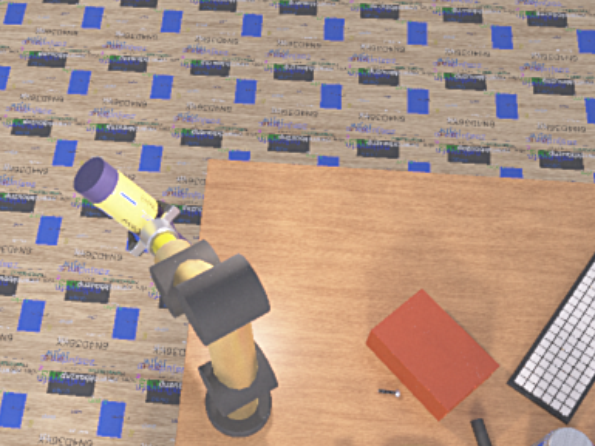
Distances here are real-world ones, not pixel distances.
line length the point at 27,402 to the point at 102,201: 3.9 ft
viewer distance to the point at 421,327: 5.2 ft
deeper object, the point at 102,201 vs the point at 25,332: the point at 25,332
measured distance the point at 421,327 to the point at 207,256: 1.6 ft
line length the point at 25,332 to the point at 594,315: 5.3 ft
